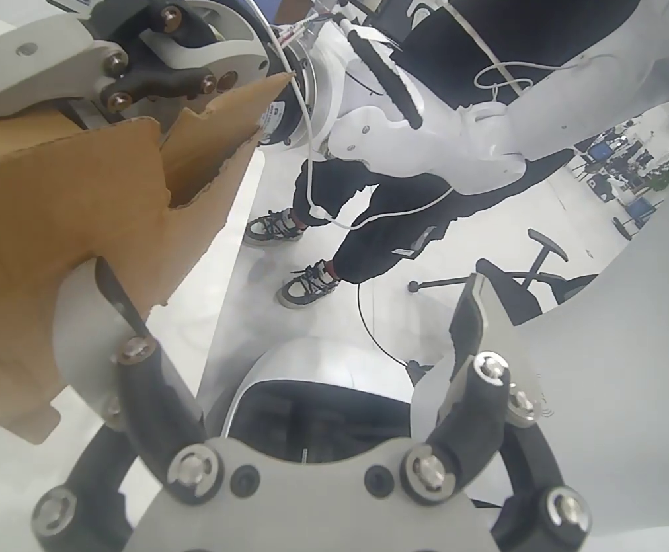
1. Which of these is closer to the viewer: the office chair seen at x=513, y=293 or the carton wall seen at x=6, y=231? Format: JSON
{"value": "carton wall"}
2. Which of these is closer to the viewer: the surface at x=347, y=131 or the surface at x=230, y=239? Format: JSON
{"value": "surface at x=347, y=131"}
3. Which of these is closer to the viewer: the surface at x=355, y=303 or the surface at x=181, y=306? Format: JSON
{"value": "surface at x=181, y=306"}
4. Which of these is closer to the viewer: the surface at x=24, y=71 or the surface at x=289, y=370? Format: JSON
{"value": "surface at x=24, y=71"}
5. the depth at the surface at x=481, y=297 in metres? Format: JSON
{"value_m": 0.115}
